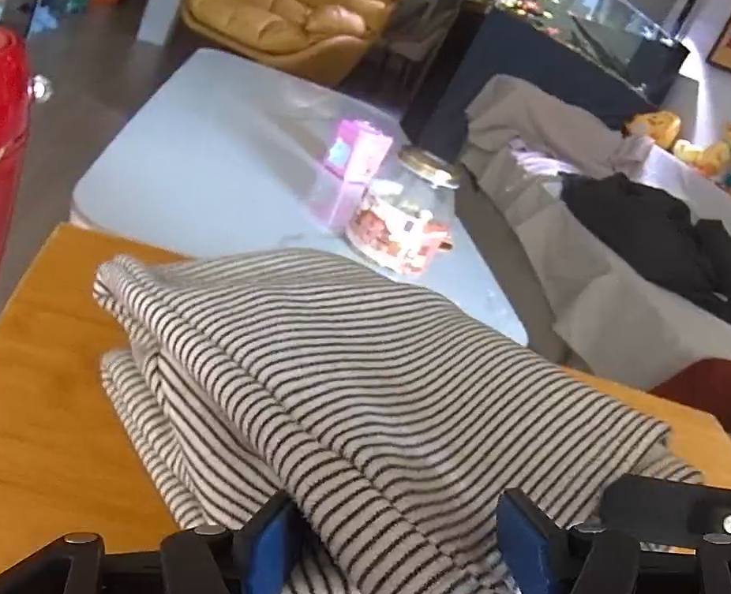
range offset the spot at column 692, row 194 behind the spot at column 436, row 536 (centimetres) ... 182
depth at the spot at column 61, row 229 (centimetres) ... 32
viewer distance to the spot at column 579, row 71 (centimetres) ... 236
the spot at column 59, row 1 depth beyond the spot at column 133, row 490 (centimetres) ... 251
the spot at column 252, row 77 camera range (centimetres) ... 139
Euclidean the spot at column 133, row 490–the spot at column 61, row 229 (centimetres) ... 19
